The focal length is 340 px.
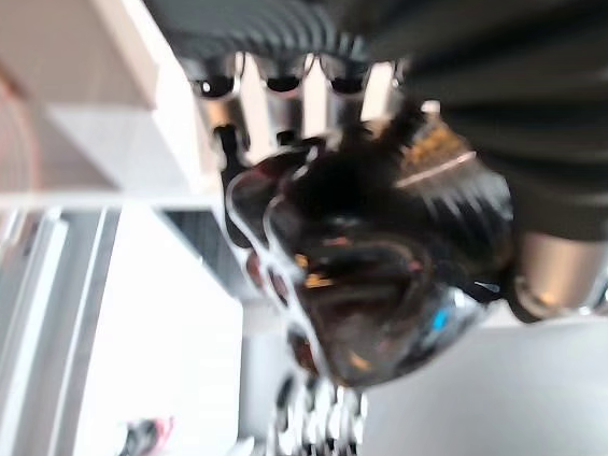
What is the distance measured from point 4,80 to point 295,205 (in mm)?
134

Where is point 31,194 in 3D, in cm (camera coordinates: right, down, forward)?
(-15.1, -1.8, 20.0)

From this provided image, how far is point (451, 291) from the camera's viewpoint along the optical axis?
0.075 meters

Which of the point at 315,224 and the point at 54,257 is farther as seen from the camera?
the point at 54,257

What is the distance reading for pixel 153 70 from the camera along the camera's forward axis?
0.143 metres

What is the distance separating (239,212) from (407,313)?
2.05 inches

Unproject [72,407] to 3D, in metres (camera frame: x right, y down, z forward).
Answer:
(-0.160, 0.125, 0.234)

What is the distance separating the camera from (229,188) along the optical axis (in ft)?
0.335

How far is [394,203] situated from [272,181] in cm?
3.2

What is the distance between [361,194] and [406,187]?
1.1 cm

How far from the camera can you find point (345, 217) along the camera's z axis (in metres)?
0.078

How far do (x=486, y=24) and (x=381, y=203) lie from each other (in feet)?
0.130

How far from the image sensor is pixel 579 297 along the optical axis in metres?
0.068

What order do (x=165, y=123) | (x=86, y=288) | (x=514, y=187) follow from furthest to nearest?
(x=86, y=288) > (x=165, y=123) > (x=514, y=187)

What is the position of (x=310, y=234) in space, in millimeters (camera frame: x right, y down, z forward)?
(2, 2, 77)

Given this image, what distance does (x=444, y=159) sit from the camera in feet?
0.276

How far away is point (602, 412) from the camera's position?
75.7 centimetres

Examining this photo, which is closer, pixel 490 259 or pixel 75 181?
pixel 490 259

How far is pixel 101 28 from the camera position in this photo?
120 millimetres

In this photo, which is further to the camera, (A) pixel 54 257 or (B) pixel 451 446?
(B) pixel 451 446

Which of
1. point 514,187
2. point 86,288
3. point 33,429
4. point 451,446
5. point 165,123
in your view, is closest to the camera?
point 514,187

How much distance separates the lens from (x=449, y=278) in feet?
0.247
